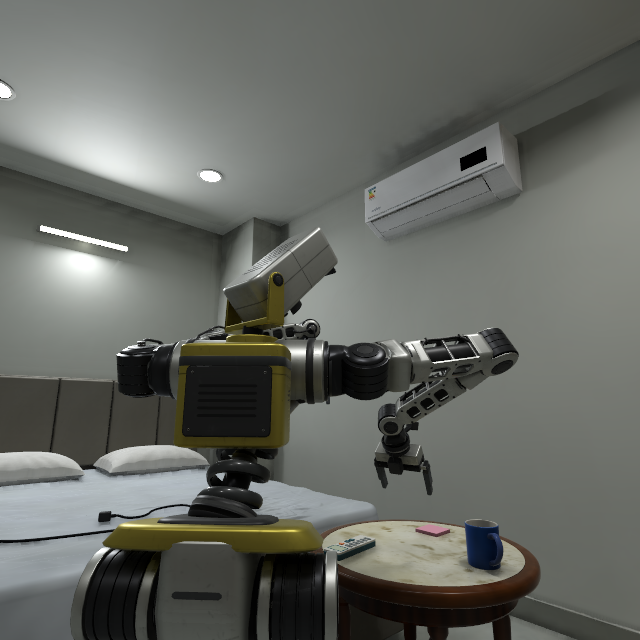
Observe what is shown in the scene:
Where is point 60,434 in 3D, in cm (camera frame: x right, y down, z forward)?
(-166.4, 73.4, 266.2)

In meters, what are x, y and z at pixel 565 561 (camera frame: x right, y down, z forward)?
(1.013, 0.997, 1.714)

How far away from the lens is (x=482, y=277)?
2.171 metres

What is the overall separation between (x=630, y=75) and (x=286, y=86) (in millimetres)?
1538

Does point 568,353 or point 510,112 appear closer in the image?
point 568,353

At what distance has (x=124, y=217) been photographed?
3.257 m

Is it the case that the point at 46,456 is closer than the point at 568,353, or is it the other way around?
the point at 568,353

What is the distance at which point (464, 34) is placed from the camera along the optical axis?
177.4 cm

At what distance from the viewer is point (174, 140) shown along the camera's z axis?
2.486 meters

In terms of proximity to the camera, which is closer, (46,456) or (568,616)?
(568,616)

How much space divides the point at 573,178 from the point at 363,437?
5.876ft

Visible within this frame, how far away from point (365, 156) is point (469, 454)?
185.5 cm

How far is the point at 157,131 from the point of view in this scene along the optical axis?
2.406 metres

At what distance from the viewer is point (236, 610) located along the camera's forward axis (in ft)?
1.644

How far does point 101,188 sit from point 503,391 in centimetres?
298.8

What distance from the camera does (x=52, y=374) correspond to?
2.775m

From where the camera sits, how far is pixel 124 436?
2.905 m

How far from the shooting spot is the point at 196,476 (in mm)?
2448

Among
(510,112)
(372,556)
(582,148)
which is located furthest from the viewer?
(510,112)

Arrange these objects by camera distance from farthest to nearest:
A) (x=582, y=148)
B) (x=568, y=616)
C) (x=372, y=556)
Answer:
(x=582, y=148), (x=568, y=616), (x=372, y=556)

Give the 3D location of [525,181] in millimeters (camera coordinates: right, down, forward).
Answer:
(1027, -692, 2075)

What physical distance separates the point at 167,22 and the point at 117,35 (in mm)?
246

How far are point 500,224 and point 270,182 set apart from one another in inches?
62.40
